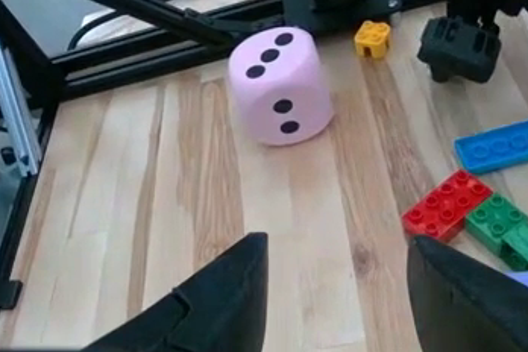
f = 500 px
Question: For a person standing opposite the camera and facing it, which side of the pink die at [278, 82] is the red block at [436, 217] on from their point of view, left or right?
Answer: left

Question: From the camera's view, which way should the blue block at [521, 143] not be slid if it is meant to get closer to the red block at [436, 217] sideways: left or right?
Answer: right

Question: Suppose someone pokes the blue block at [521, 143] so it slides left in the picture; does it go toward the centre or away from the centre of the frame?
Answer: toward the centre

